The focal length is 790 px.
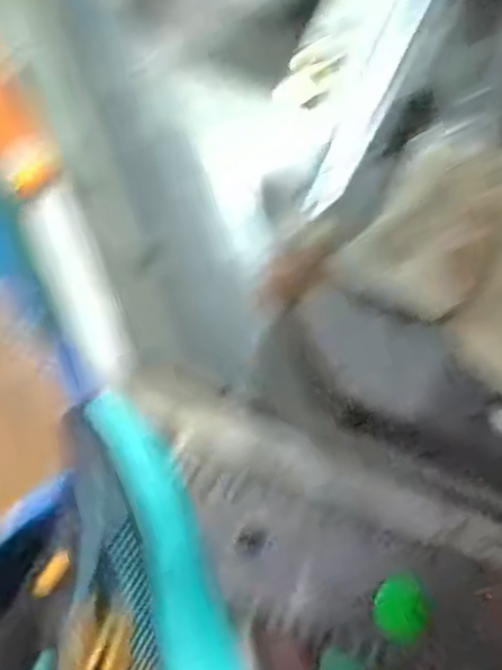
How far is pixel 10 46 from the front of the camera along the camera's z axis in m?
0.832

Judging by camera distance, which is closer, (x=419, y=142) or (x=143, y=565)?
(x=143, y=565)

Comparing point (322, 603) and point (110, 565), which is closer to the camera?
point (110, 565)

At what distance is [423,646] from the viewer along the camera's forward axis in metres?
0.629

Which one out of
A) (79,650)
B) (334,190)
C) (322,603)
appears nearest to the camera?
(79,650)

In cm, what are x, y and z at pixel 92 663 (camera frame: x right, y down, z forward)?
(-6.5, 13.6, 34.5)

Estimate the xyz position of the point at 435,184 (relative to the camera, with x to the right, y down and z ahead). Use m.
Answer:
(0.110, -0.090, 0.464)

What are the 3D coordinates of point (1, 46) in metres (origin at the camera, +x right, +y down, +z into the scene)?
(-0.263, -0.305, 0.833)

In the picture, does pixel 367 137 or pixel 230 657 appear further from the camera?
pixel 367 137

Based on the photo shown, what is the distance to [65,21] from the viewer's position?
2.678 feet

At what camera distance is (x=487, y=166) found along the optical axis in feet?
1.507

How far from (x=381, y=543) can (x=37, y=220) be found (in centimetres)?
39.5

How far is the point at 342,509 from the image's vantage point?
2.145 ft

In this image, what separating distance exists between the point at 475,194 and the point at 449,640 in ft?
1.176

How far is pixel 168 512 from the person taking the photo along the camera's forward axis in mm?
370

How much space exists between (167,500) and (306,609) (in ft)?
1.074

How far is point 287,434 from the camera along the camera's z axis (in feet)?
2.229

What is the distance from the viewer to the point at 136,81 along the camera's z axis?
832 mm

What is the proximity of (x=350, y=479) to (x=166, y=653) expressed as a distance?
1.060ft

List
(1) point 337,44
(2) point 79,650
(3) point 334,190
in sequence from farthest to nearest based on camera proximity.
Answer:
1. (1) point 337,44
2. (3) point 334,190
3. (2) point 79,650

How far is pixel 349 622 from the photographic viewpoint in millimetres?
649

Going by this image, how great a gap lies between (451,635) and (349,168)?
0.381 m

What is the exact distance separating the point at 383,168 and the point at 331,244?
0.068m
